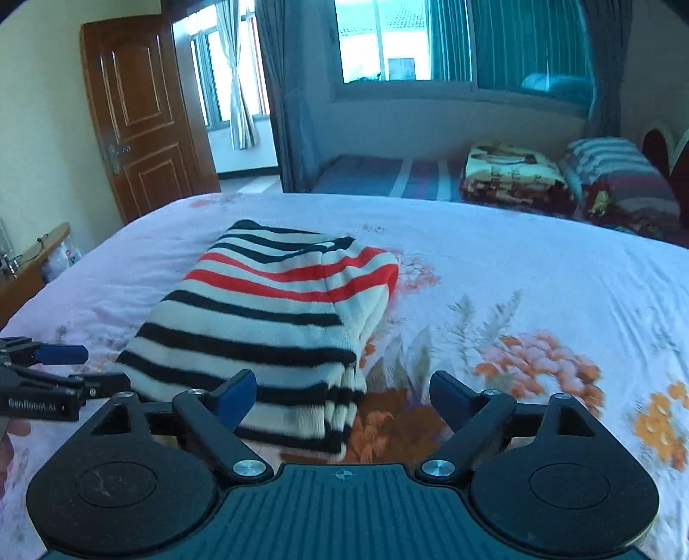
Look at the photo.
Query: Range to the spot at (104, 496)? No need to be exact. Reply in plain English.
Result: Looks like 0.04 m.
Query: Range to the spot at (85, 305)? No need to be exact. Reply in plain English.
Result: Looks like 0.33 m.
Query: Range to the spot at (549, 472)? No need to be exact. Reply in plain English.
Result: Looks like 0.05 m.
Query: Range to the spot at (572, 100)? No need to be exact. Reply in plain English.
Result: Looks like 1.35 m.
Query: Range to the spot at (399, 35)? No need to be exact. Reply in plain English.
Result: Looks like 1.53 m.
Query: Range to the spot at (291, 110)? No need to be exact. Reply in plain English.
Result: Looks like 1.67 m.
